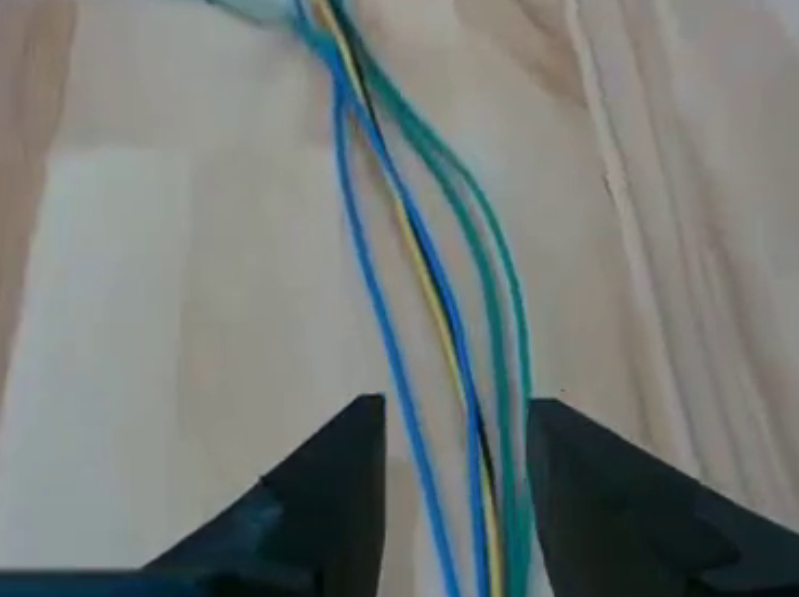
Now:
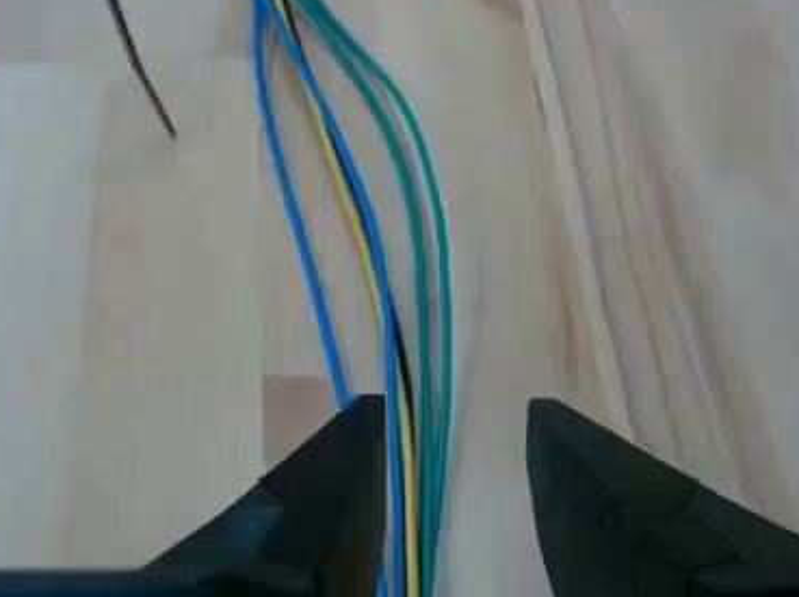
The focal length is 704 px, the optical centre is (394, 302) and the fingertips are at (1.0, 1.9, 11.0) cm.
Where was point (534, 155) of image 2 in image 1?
[605, 241]
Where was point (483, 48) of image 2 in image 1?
[552, 135]
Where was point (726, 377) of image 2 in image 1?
out of view
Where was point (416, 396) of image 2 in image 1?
[497, 465]
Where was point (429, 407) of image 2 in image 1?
[511, 478]
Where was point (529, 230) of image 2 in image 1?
[602, 313]
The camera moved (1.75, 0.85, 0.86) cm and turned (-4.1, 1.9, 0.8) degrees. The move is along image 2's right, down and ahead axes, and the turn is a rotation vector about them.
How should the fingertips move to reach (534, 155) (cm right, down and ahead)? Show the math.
Same point in image 1: (605, 241)
Lens distortion: small
Corrected for the turn = (605, 241) rotated by (4.1, -1.9, -0.8) degrees = (580, 188)
Shift in x = 580 − 534 = 46 px
Pixels from centre = 580 − 394 = 186 px
Depth = (focal length × move right − pixels from centre × move ahead) / shift = (704 × 1.75 − 186 × 0.86) / 46 = (1232 − 159.96) / 46 = 1072.04 / 46 = 23.3 cm
Right of the camera = (x − centre x) × depth / focal length = (534 − 394) × 23.3 / 704 = 4.6 cm
Down from the camera = (y − centre y) × depth / focal length = (155 − 302) × 23.3 / 704 = -4.9 cm
From the fingertips = (right, down, depth) − fingertips = (4.6, -4.9, 23.3) − (1.0, 1.9, 11.0) = (3.6, -6.8, 12.3) cm
Is that point where the fingertips would close? no
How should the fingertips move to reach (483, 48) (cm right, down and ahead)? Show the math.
Same point in image 1: (552, 135)
Lens distortion: small
Corrected for the turn = (552, 135) rotated by (4.1, -1.9, -0.8) degrees = (528, 80)
Shift in x = 528 − 483 = 45 px
Pixels from centre = 528 − 394 = 134 px
Depth = (focal length × move right − pixels from centre × move ahead) / shift = (704 × 1.75 − 134 × 0.86) / 45 = (1232 − 115.24) / 45 = 1116.76 / 45 = 24.8 cm
Right of the camera = (x − centre x) × depth / focal length = (483 − 394) × 24.8 / 704 = 3.1 cm
Down from the camera = (y − centre y) × depth / focal length = (48 − 302) × 24.8 / 704 = -8.9 cm
From the fingertips = (right, down, depth) − fingertips = (3.1, -8.9, 24.8) − (1.0, 1.9, 11.0) = (2.1, -10.8, 13.8) cm
Is that point where the fingertips would close? no
